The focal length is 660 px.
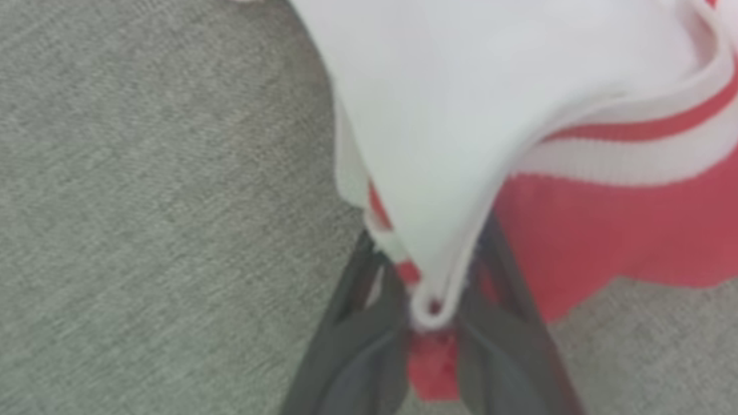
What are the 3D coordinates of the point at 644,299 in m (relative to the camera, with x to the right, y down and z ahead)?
(0.060, 0.020, 0.137)

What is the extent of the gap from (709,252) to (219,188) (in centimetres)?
10.5

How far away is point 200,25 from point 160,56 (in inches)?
0.41

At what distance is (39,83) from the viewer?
0.141 metres

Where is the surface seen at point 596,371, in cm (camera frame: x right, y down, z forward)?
(4.9, 3.6, 13.8)

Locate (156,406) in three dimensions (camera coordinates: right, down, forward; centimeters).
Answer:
(-4.2, 4.0, 13.9)

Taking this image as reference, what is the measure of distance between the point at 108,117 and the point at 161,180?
0.017 m

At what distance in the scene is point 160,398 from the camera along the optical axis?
13.9cm

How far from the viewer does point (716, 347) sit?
0.137m

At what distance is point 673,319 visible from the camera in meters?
0.137

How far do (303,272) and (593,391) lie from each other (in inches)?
2.67

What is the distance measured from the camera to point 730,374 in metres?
0.137

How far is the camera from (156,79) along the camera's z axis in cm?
13.9

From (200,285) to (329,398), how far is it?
0.243 ft

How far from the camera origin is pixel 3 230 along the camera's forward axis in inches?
5.54

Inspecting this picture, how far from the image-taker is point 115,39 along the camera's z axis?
0.140m

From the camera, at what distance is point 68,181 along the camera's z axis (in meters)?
0.140
